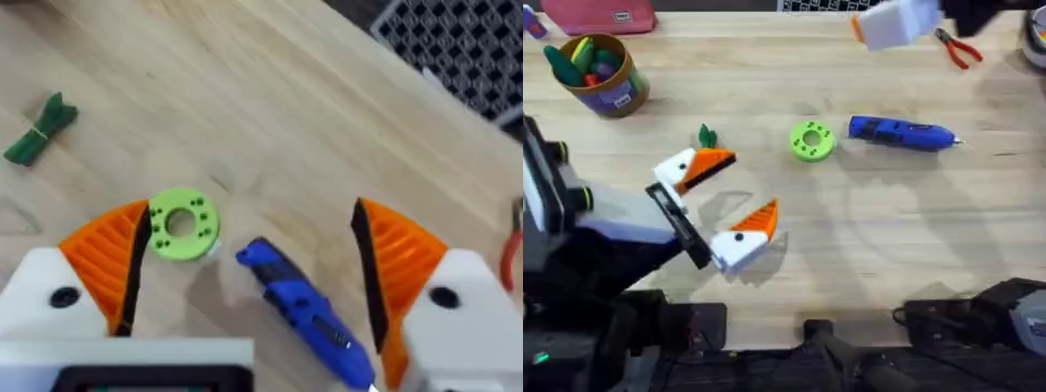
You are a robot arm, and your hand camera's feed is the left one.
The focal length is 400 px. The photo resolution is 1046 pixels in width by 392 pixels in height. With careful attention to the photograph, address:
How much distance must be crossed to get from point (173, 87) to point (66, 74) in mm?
142

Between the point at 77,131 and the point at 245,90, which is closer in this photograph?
the point at 77,131

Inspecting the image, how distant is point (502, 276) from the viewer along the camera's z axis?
0.519 meters

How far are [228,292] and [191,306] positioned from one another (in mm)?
46

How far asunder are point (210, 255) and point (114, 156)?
0.572 ft

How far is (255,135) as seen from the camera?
0.527 metres

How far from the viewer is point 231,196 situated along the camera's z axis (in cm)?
50.3

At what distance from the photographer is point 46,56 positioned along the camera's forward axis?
20.32 inches

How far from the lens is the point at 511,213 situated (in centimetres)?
54.7

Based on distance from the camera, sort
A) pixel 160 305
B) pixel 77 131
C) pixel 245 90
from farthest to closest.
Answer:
pixel 245 90 → pixel 77 131 → pixel 160 305

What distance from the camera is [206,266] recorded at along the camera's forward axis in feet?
1.571

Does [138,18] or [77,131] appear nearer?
[77,131]

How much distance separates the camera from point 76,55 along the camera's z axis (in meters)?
0.522

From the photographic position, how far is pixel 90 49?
52.6 centimetres

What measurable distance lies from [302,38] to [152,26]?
0.699ft

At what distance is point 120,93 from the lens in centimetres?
51.7

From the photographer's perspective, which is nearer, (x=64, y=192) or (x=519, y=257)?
(x=64, y=192)

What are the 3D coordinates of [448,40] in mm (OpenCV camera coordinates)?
(538, -449, 1165)

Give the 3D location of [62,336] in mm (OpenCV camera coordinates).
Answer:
(-69, 49, 137)

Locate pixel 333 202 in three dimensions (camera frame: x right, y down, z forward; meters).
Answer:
(0.093, 0.009, 0.519)

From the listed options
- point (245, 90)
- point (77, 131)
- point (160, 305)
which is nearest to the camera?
point (160, 305)

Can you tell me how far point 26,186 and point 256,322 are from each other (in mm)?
322

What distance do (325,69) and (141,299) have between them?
0.391 meters
